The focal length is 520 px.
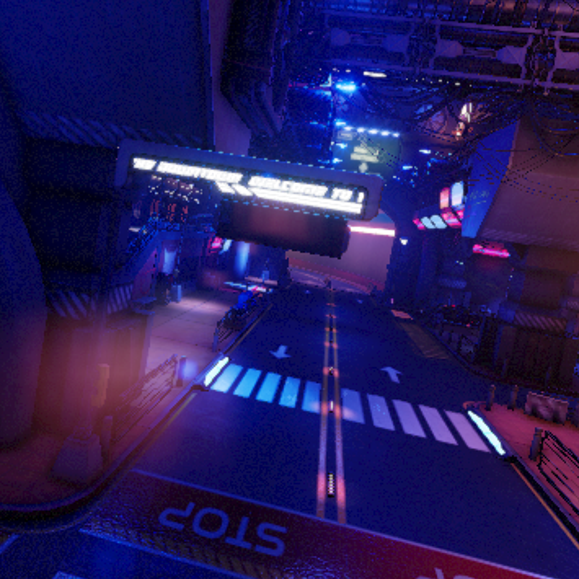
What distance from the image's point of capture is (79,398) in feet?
41.0

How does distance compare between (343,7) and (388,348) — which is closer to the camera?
(343,7)

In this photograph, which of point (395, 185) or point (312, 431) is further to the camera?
point (395, 185)

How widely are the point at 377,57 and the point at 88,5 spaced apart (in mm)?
17819

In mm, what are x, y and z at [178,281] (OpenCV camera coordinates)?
(-7964, -634, 36105)

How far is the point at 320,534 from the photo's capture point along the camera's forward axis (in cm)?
1140

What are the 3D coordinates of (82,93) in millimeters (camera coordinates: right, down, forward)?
(-4707, -4432, 11113)

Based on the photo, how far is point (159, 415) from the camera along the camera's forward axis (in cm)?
1522

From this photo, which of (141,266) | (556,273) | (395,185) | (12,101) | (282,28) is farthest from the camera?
(395,185)

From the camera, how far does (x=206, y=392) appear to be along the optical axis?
18618 mm

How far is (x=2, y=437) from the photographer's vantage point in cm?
1139

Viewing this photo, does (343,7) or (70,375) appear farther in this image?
(343,7)

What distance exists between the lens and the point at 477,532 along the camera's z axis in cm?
1298

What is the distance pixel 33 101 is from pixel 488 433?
18388mm

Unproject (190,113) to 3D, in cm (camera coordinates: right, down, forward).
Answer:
(-222, -388, 1109)

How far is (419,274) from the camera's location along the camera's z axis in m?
57.5

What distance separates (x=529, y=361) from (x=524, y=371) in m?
0.61

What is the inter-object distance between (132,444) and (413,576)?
6.92 m

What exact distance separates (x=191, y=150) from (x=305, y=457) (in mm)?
9187

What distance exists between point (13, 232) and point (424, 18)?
21540mm

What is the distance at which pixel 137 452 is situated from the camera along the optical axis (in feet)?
43.0

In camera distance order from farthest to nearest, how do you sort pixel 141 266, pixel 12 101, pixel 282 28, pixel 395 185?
1. pixel 395 185
2. pixel 141 266
3. pixel 282 28
4. pixel 12 101

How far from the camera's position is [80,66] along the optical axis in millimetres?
10575
